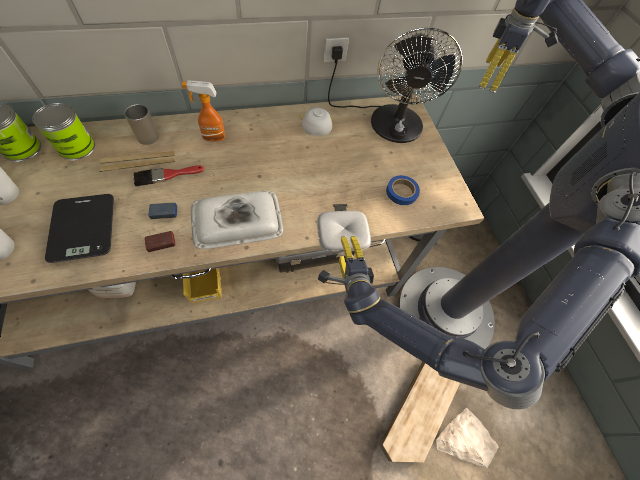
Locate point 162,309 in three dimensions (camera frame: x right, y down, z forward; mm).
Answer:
(-728, 321, 1588)

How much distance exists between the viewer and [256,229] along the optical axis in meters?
1.049

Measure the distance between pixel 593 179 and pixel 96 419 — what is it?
2.082m

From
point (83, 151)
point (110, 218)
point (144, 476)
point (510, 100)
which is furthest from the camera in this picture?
point (510, 100)

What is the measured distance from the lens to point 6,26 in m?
0.948

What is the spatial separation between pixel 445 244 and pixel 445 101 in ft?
3.069

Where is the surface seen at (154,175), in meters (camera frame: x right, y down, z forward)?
(-0.547, -0.213, 1.134)

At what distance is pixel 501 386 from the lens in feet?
1.990

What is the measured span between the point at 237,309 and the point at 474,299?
1099 mm

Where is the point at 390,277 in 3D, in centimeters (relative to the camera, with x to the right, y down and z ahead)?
(36.3, 19.3, 177.0)

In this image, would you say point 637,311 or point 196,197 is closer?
point 196,197

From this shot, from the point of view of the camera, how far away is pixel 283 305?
5.642 ft

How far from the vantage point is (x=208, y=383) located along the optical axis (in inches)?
65.98

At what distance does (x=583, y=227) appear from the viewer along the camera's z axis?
949mm

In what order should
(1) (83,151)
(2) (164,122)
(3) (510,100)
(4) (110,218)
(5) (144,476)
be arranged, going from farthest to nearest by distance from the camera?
1. (3) (510,100)
2. (5) (144,476)
3. (2) (164,122)
4. (1) (83,151)
5. (4) (110,218)

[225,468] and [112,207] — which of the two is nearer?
[112,207]

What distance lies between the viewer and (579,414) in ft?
5.762

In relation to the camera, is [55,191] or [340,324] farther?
[340,324]

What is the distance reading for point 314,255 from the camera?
1.628 metres

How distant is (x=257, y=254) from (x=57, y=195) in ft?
2.185

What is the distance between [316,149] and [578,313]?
93.5 cm

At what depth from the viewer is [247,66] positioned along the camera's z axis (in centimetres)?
120.7

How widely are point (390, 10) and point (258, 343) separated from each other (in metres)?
1.559
